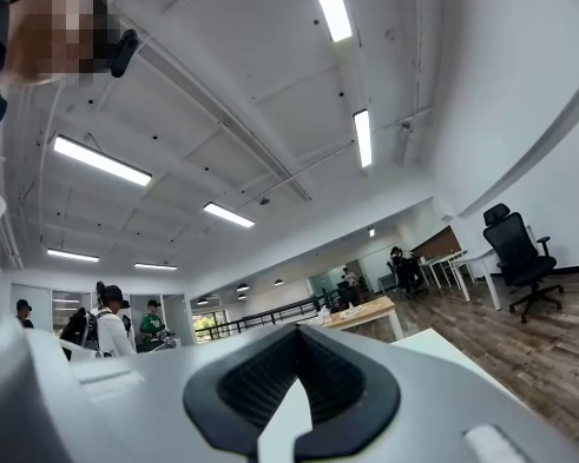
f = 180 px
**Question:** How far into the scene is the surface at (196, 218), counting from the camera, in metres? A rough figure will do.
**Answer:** About 4.37 metres from the camera.

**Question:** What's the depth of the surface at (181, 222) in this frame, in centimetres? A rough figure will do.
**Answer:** About 430 centimetres from the camera.

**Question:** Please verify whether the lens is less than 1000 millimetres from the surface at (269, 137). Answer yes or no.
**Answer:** No

